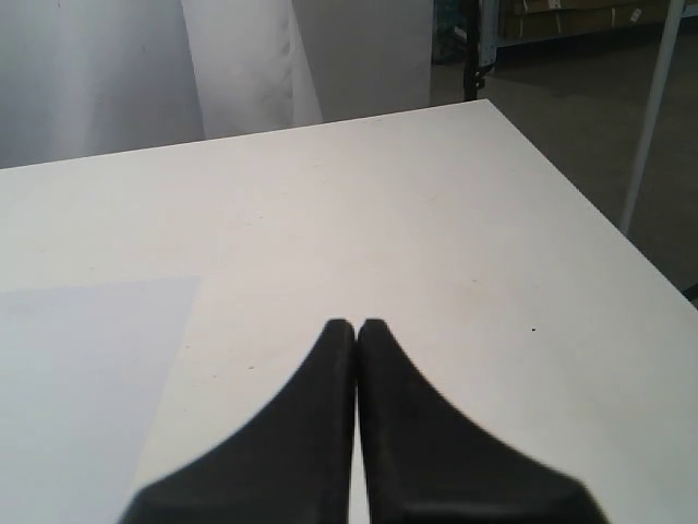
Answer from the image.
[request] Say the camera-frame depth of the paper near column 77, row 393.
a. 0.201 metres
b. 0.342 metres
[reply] b. 0.342 metres
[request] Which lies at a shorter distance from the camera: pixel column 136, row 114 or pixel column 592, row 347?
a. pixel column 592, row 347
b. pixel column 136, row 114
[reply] a. pixel column 592, row 347
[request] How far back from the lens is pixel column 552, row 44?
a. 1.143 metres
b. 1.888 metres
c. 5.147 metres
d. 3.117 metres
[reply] d. 3.117 metres
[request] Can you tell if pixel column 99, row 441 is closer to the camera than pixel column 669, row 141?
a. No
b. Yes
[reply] b. Yes
